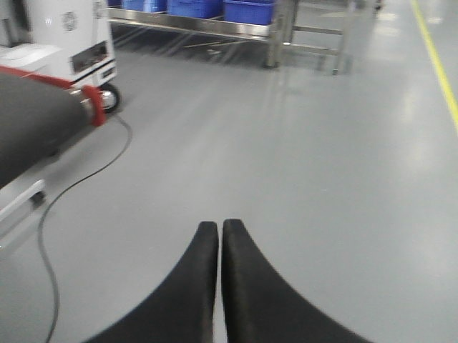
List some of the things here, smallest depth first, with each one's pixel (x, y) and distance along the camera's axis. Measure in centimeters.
black conveyor belt: [36, 118]; 64.9 cm
white machine cabinet: [71, 40]; 177.3 cm
blue plastic crate: [240, 11]; 265.2 cm
metal roller conveyor: [278, 35]; 280.2 cm

